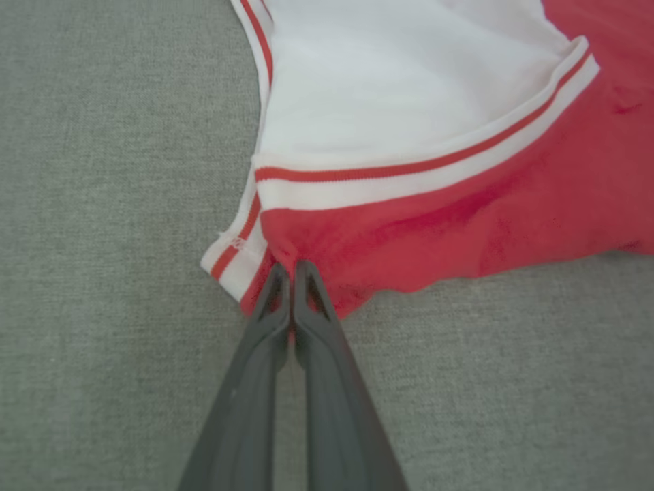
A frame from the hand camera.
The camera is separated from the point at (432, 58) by 15.0 cm.
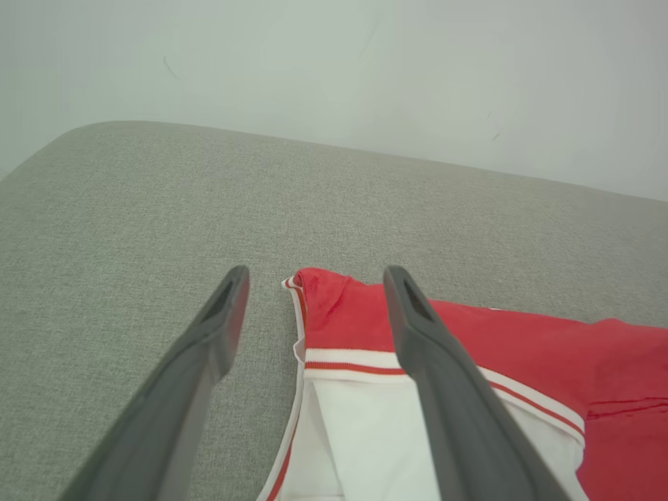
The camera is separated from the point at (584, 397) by 19.7 cm.
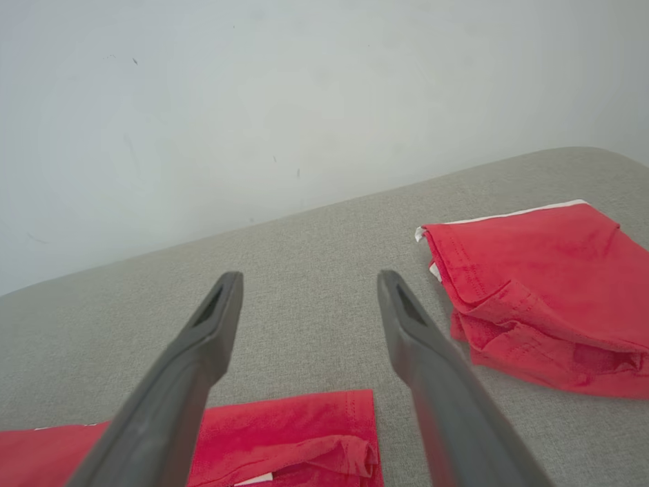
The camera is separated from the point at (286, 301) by 32.5 cm.
